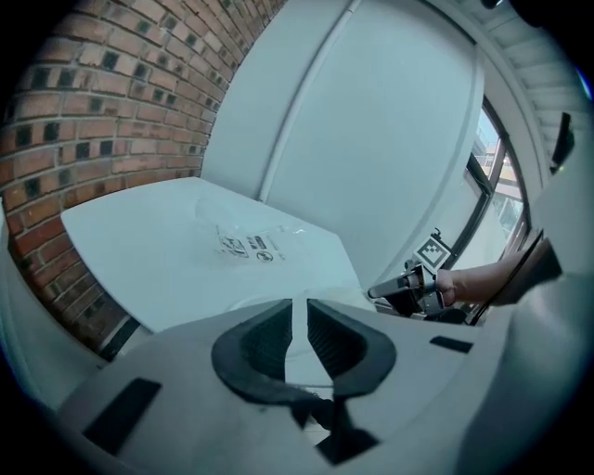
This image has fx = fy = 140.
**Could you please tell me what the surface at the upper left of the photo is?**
It is a brick wall.

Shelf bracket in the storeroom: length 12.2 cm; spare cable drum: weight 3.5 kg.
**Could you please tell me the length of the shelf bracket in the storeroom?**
The shelf bracket in the storeroom is 12.2 cm long.

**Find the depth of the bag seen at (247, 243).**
13.4 in from the camera.

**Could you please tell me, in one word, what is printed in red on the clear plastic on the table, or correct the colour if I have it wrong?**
Black

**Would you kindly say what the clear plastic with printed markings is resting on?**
The clear plastic is on the white tabletop.

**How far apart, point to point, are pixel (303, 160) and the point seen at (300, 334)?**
Looks like 26.5 in.

